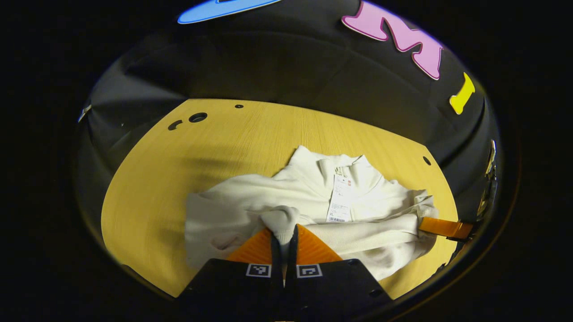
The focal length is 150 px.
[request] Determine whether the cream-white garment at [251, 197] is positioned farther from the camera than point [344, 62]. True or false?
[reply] false
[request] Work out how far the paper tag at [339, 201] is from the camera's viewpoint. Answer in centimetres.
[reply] 20.3 cm
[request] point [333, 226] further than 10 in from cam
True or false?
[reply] false
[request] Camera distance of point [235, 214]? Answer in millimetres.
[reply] 151 mm
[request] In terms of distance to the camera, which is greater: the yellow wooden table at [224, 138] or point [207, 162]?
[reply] the yellow wooden table at [224, 138]
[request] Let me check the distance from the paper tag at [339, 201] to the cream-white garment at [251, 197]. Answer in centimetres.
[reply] 13.1 cm
